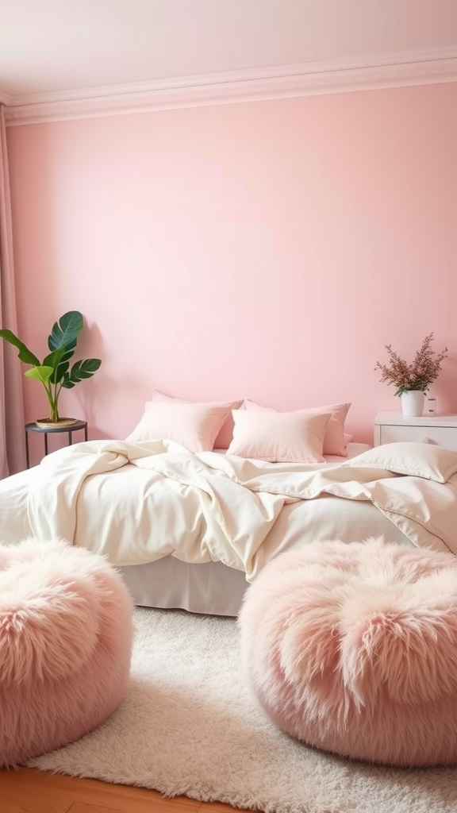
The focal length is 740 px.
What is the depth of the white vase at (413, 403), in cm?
428.5
